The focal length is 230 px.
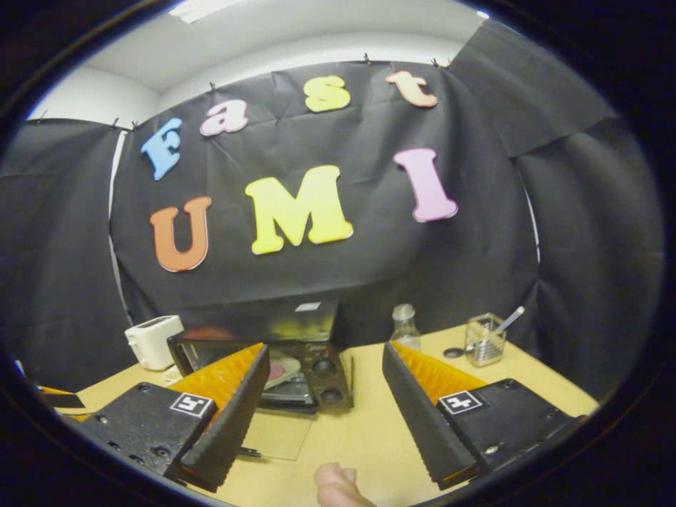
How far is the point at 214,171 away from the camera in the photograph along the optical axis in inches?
29.49

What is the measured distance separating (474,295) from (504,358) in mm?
376

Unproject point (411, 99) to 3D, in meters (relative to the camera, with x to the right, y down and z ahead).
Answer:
(0.335, -0.757, 0.751)

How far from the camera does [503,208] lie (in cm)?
71.8

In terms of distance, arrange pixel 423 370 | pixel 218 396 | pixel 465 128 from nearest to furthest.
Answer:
pixel 218 396 → pixel 423 370 → pixel 465 128

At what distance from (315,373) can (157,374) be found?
57.6 cm

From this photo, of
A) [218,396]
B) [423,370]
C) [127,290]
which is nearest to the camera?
[218,396]

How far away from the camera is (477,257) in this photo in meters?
0.724

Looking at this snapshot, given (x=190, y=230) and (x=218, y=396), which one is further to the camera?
(x=190, y=230)

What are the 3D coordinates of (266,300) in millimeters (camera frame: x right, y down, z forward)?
(-243, 182, 746)

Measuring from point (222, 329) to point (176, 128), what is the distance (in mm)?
1013

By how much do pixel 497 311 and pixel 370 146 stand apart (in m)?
0.856

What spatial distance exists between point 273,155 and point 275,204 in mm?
228

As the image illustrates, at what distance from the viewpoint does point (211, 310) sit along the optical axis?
72.1cm

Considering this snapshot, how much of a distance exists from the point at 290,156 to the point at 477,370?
3.046ft

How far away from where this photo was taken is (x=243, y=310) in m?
0.739

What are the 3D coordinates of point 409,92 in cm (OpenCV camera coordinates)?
(33.8, -81.6, 75.2)

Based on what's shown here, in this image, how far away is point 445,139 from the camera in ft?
2.409

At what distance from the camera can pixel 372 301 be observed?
2.422ft

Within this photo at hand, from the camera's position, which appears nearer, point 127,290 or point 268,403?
point 268,403

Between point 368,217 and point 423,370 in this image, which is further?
point 368,217

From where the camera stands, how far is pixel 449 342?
53.0 cm

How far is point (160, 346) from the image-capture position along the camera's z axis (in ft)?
1.613
